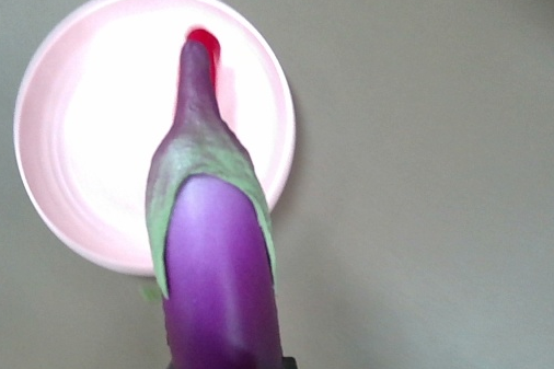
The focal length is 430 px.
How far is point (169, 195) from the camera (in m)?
0.122
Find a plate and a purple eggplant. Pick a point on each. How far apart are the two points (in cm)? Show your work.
Plate: pixel (97, 91), depth ≈ 31.2 cm
Purple eggplant: pixel (207, 214), depth ≈ 12.0 cm
Offset across the image ≈ 14.5 cm
Depth offset = 31.2 − 12.0 = 19.2 cm
Total distance = √(offset across the image² + depth offset²) = √(14.5² + 19.2²) = 24.1 cm
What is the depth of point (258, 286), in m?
0.125
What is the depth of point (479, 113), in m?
0.300
